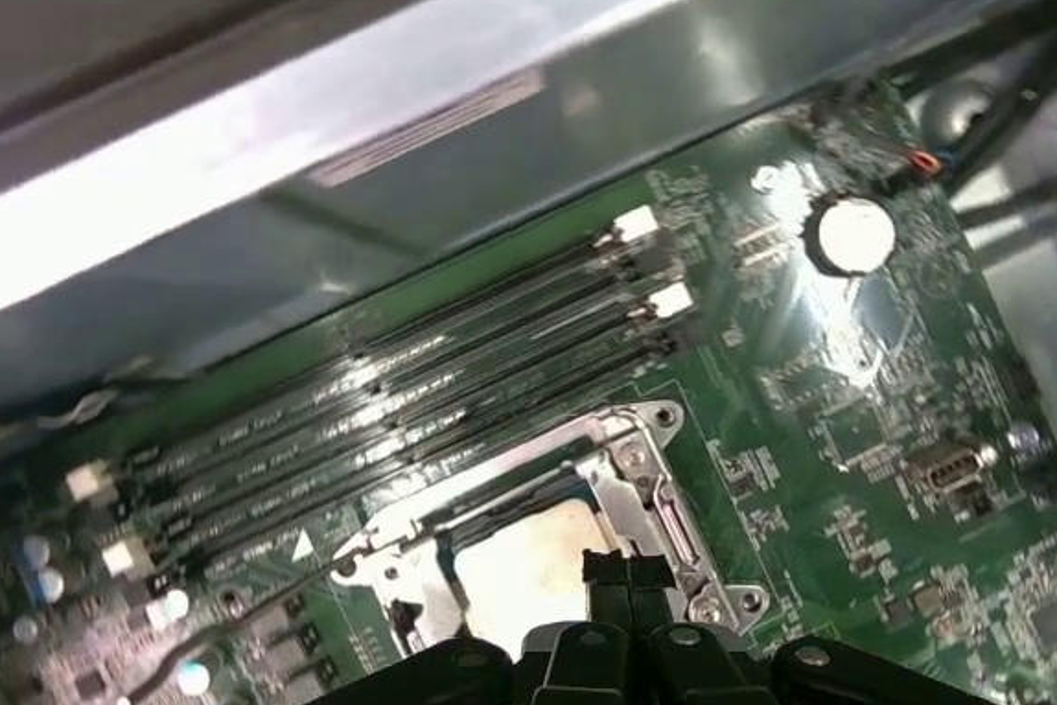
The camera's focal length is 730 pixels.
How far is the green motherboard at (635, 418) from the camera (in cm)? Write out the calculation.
Real span ≈ 25.7 cm
Endpoints: (105, 418), (1043, 418)
Apparent span = 1043 − 105 = 938 px
Depth = focal length × real span ÷ apparent span = 730 × 25.7 ÷ 938 = 20.0 cm
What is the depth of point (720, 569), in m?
0.200
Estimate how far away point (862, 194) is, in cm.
19.6
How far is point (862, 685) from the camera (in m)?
0.101
